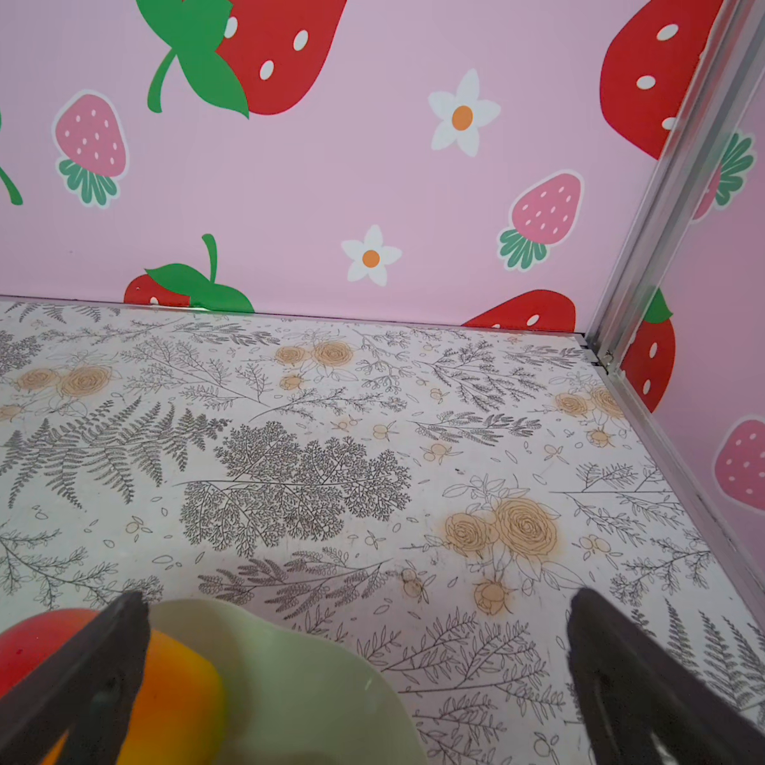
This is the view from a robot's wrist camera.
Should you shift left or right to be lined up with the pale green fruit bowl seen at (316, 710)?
Left
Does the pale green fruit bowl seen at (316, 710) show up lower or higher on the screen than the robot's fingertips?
Lower
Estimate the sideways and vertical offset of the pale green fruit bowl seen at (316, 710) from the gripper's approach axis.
14 millimetres left, 91 millimetres down
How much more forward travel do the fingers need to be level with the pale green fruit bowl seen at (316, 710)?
29 millimetres
